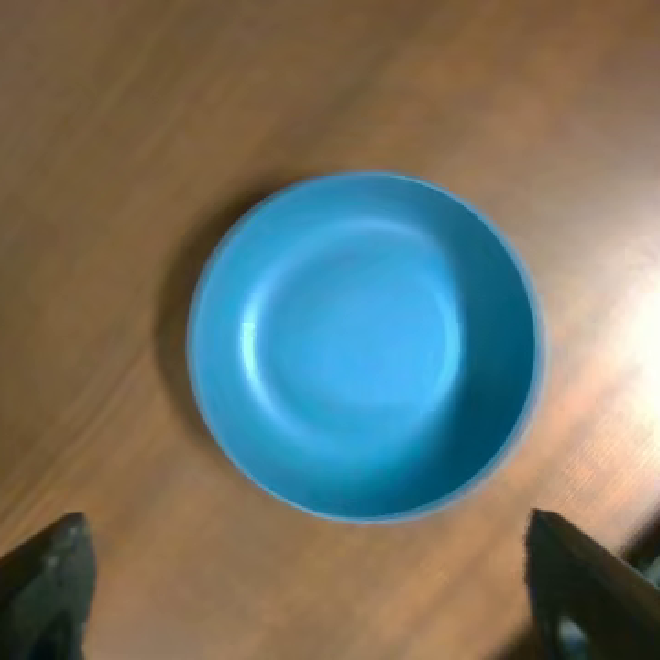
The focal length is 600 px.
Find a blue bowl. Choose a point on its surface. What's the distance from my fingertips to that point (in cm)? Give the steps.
Where the fingertips would meet: at (295, 546), depth: about 9.5 cm
Blue bowl: at (365, 332), depth: about 38.9 cm
Ahead = object depth - fingertip depth = 38.9 - 9.5 = 29.4 cm
Right of the fingertips: about 4.5 cm
Down from the fingertips: about -3.2 cm
Straight-line distance = sqrt(ahead^2 + right^2 + down^2) = sqrt(29.4^2 + 4.5^2 + (-3.2)^2) = 29.9 cm
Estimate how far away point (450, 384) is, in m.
0.384
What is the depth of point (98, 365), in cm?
41.7
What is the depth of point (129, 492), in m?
0.417
